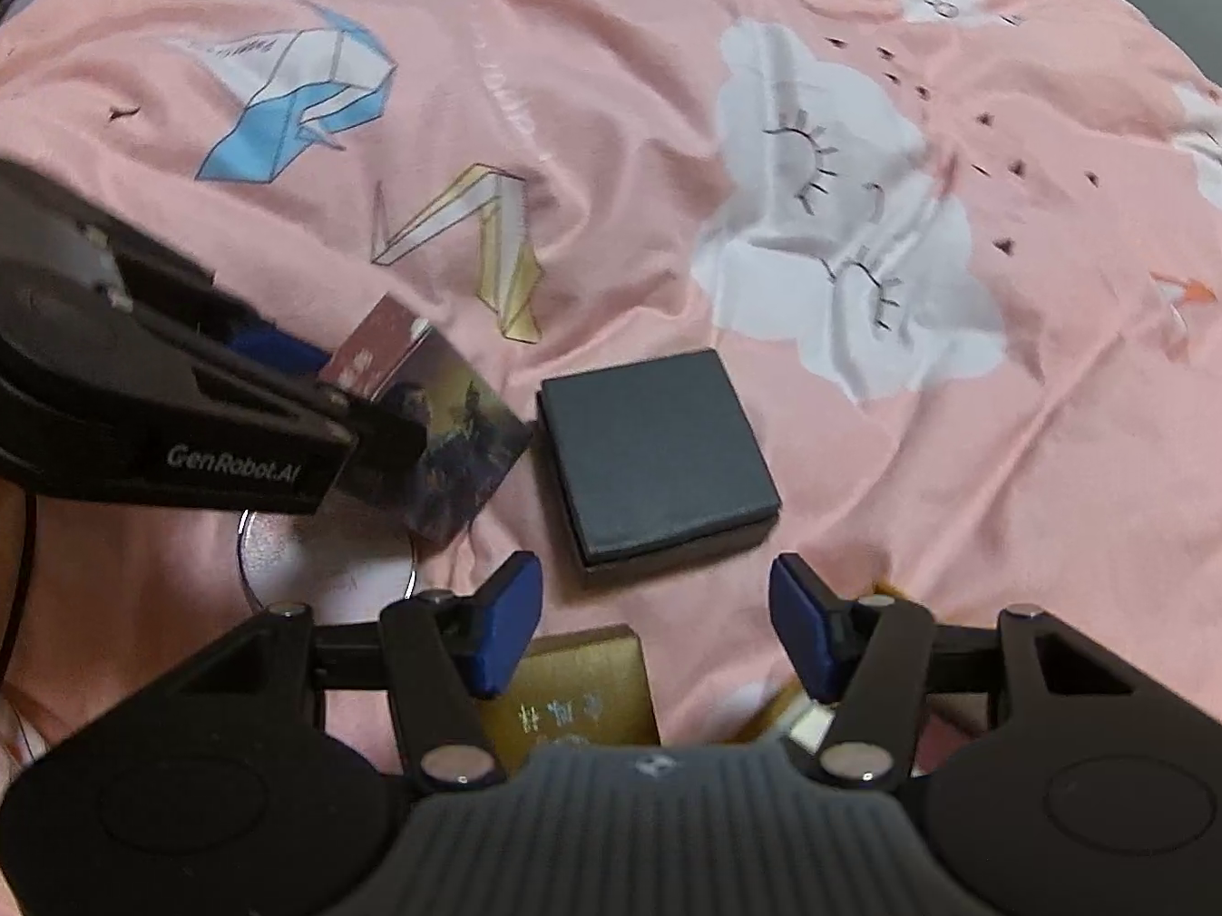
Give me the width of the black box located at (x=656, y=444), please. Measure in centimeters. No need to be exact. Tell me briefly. The true width of the black box located at (x=656, y=444) is 7 centimeters.
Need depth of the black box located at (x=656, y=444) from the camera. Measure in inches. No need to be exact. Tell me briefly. The distance from the camera to the black box located at (x=656, y=444) is 10 inches.
